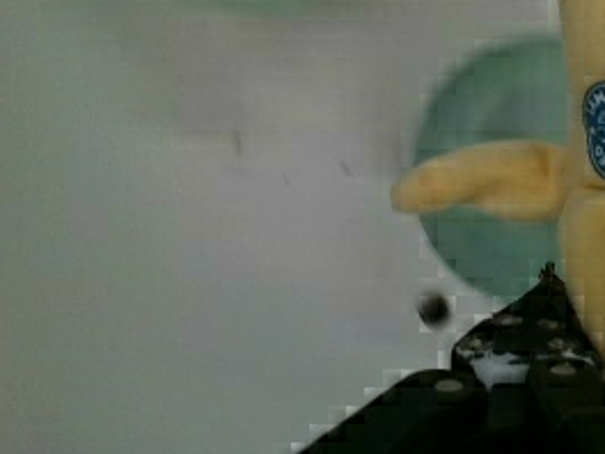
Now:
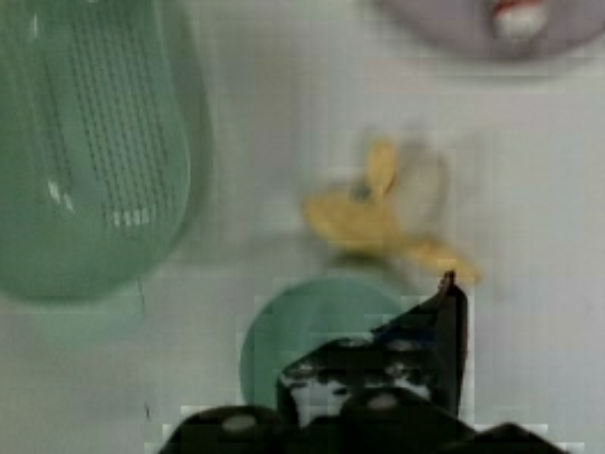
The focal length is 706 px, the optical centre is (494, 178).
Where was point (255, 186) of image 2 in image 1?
out of view
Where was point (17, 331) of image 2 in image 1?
out of view
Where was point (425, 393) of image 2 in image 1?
on the gripper
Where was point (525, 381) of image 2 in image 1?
out of view
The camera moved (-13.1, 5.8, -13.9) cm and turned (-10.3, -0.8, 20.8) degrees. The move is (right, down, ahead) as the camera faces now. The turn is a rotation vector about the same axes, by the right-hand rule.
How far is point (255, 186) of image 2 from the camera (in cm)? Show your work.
Same point in image 1: out of view, so can't triangulate
Depth by eye ≈ 49.1 cm
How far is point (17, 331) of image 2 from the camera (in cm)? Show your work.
Same point in image 1: out of view, so can't triangulate
Depth by eye ≈ 49.2 cm
